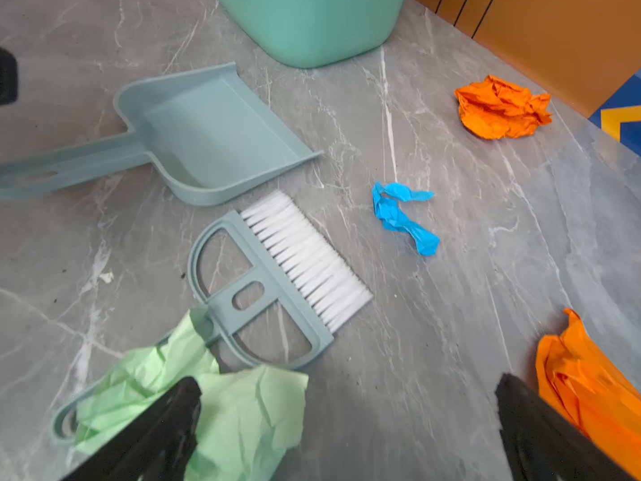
Query: Is it true that the dustpan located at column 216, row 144 is anywhere but the left half of the image?
Result: no
Query: Suppose two grippers wait at opposite side edges of the image. Which one, right or left, has the longer reach to the dustpan?
Result: right
